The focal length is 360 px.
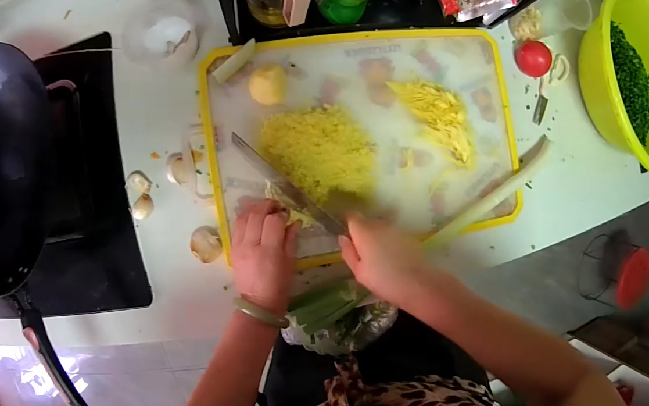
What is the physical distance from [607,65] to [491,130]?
0.23 meters

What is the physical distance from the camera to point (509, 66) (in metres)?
0.49

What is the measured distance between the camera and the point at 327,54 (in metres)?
0.44

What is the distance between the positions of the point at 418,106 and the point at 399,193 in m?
0.12

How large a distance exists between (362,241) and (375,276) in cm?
3.9

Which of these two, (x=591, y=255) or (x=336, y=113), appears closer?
(x=336, y=113)

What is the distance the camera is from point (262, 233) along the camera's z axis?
387 mm

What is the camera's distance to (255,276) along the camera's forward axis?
0.39 m

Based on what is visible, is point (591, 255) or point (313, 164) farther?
point (591, 255)

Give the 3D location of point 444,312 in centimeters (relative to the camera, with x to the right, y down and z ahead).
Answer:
(11.9, 11.1, 33.2)

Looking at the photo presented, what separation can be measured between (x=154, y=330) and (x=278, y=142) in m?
0.33

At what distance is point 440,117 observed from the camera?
1.453 feet

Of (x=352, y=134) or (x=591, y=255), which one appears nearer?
(x=352, y=134)

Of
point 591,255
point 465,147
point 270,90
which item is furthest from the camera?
point 591,255

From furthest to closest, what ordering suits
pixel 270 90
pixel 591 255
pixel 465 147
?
pixel 591 255
pixel 465 147
pixel 270 90

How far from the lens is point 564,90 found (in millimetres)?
503

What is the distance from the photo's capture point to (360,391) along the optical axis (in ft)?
0.97

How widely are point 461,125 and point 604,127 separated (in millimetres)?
328

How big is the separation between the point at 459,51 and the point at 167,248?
0.50 metres

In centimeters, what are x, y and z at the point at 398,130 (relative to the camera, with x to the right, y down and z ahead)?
(9.8, -9.6, 46.0)

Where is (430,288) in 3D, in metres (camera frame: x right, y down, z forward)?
(0.105, 0.086, 0.340)

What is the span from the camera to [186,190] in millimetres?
435

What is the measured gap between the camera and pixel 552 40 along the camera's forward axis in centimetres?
49.7
